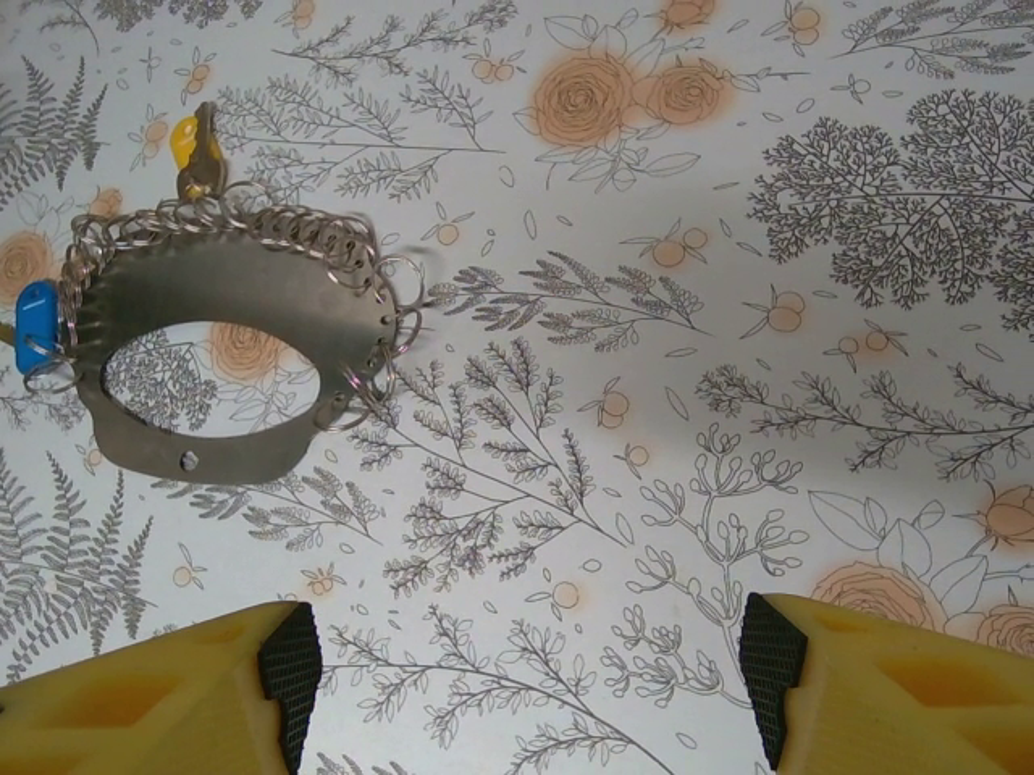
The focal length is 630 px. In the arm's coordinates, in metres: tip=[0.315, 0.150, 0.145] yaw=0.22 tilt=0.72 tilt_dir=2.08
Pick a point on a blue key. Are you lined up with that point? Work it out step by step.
Blue key: pixel (37, 302)
Where the gripper would land if lowered straight down: (619, 580)
Offset right in the picture ≈ -0.272 m
Offset up in the picture ≈ 0.130 m
Picture right, in the arm's axes = (cos(yaw), sin(yaw)) = (cos(0.22), sin(0.22)) = (0.976, 0.218)
Picture up, in the arm's axes = (-sin(yaw), cos(yaw)) = (-0.218, 0.976)
Move = offset right × picture right + offset up × picture up = -0.272 × (0.976, 0.218) + 0.130 × (-0.218, 0.976) = (-0.294, 0.068) m
New position = tip + move = (0.315, 0.150) + (-0.294, 0.068) = (0.021, 0.218) m
Length of the move = √((-0.294)² + 0.068²) = 0.302 m
Lined up (within 0.02 m)? 0.302 ≥ 0.02, so no
